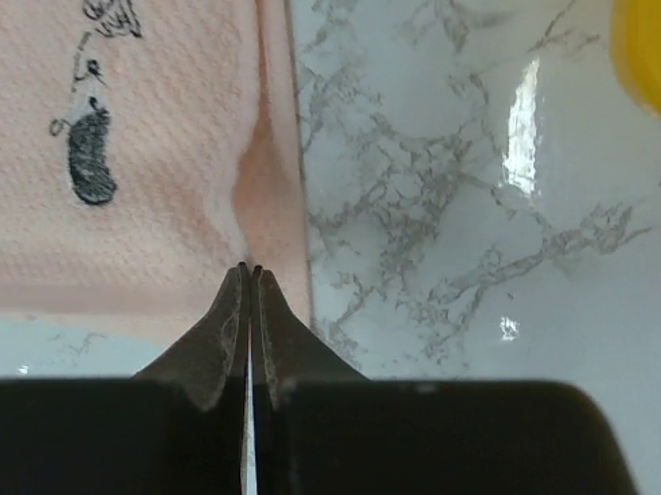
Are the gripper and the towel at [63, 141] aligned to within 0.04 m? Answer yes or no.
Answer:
No
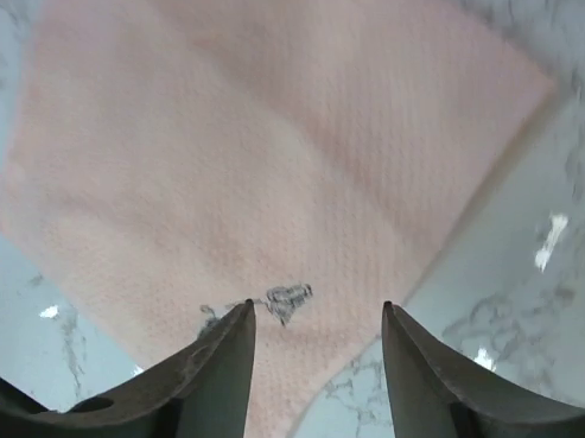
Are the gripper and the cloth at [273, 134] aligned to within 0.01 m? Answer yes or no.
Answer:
No
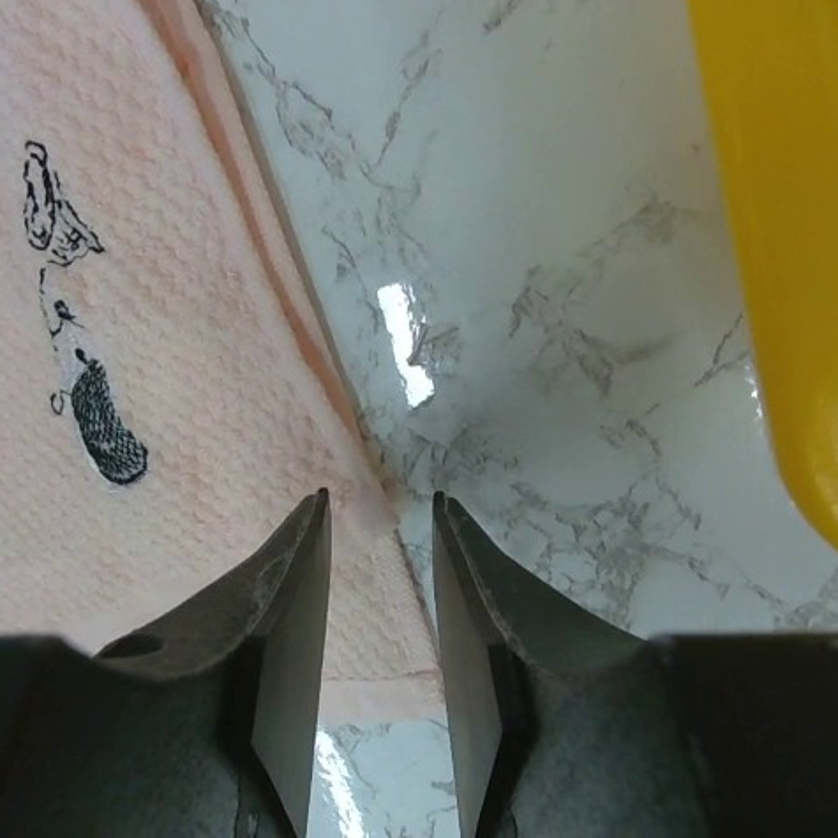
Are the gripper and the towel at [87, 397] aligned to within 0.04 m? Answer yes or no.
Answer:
No
